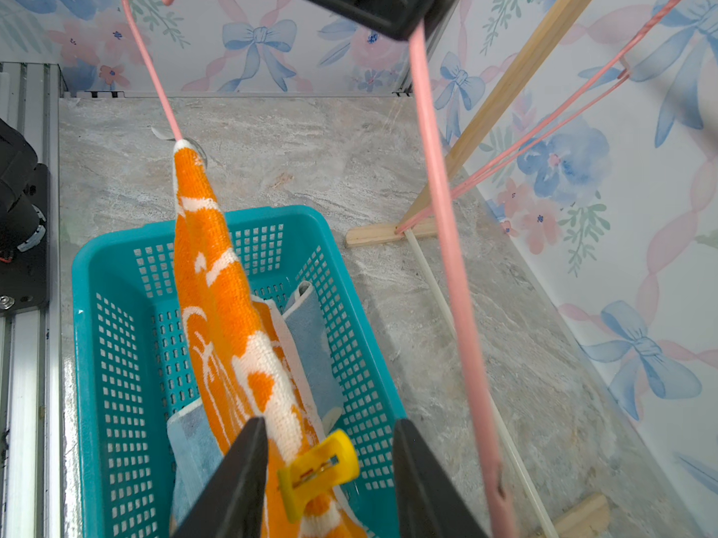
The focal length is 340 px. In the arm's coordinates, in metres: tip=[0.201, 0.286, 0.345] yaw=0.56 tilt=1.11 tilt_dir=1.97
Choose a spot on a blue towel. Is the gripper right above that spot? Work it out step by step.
Blue towel: at (301, 314)
Going straight down, the gripper lands at: (341, 435)
Gap right in the image ≈ 0.036 m, after correcting for the viewing angle (in raw pixels, the point is left of the landing spot)
Gap up in the image ≈ 0.148 m
Image right, in the arm's axes = (cos(yaw), sin(yaw)) = (cos(0.56), sin(0.56)) = (0.847, 0.531)
Image up, in the arm's axes = (-sin(yaw), cos(yaw)) = (-0.531, 0.847)
Move = gap right * image right + gap up * image up = 0.036 * (0.847, 0.531) + 0.148 * (-0.531, 0.847) = (-0.048, 0.144) m
New position = tip + move = (0.201, 0.286) + (-0.048, 0.144) = (0.153, 0.430) m
Length of the move = sqrt((-0.048)^2 + 0.144^2) = 0.152 m
Lined up (within 0.02 m)? 0.152 >= 0.02, so no
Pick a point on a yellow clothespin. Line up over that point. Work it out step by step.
Yellow clothespin: at (311, 473)
Going straight down, the gripper lands at: (341, 435)
Gap right in the image ≈ -0.009 m
Gap up in the image ≈ -0.009 m
Image right, in the arm's axes = (cos(yaw), sin(yaw)) = (cos(0.56), sin(0.56)) = (0.847, 0.531)
Image up, in the arm's axes = (-sin(yaw), cos(yaw)) = (-0.531, 0.847)
Move = gap right * image right + gap up * image up = -0.009 * (0.847, 0.531) + (-0.009) * (-0.531, 0.847) = (-0.003, -0.012) m
New position = tip + move = (0.201, 0.286) + (-0.003, -0.012) = (0.198, 0.274) m
Length of the move = sqrt((-0.003)^2 + (-0.012)^2) = 0.012 m
Lined up to begin with (within 0.02 m)? 0.012 < 0.02, so yes
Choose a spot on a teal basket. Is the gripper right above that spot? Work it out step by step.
Teal basket: at (133, 366)
Going straight down, the gripper lands at: (341, 435)
Gap right in the image ≈ -0.127 m
Gap up in the image ≈ 0.090 m
Image right, in the arm's axes = (cos(yaw), sin(yaw)) = (cos(0.56), sin(0.56)) = (0.847, 0.531)
Image up, in the arm's axes = (-sin(yaw), cos(yaw)) = (-0.531, 0.847)
Move = gap right * image right + gap up * image up = -0.127 * (0.847, 0.531) + 0.090 * (-0.531, 0.847) = (-0.155, 0.009) m
New position = tip + move = (0.201, 0.286) + (-0.155, 0.009) = (0.046, 0.295) m
Length of the move = sqrt((-0.155)^2 + 0.009^2) = 0.155 m
Lined up (within 0.02 m)? 0.155 >= 0.02, so no
